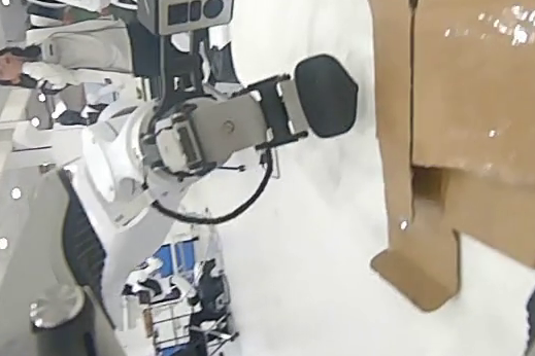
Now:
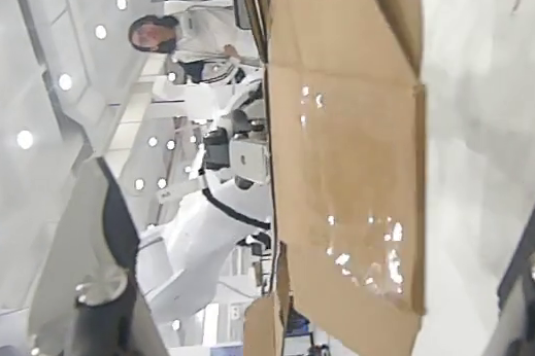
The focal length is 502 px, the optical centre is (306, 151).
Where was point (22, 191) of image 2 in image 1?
out of view
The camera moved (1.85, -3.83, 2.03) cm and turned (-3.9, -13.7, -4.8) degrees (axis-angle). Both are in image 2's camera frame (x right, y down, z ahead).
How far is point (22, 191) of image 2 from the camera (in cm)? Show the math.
Same point in image 1: out of view, so can't triangulate
Estimated depth ≈ 526.1 cm
